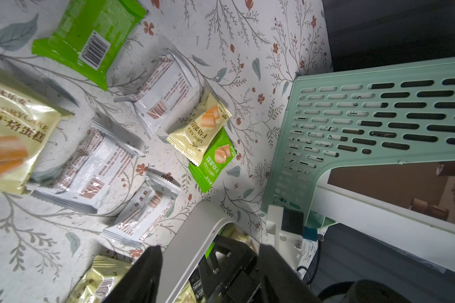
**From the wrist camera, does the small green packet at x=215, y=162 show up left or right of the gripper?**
Looks like right.

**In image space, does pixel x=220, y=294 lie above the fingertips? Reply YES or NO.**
NO.

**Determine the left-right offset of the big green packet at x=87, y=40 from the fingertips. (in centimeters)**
Approximately 9.8 cm left.

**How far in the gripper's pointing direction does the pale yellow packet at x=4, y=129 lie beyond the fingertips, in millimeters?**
I'd say 58 mm.

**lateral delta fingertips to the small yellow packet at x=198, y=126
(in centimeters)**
My estimate is 1.1 cm left.

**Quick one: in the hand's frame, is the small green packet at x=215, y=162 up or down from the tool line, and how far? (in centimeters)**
Move 3.3 cm down.

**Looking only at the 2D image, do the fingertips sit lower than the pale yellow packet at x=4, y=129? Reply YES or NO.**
YES.

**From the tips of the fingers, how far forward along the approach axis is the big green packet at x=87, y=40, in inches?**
Roughly 4.2 in ahead of the tips.

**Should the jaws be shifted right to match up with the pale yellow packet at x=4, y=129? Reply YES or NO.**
NO.

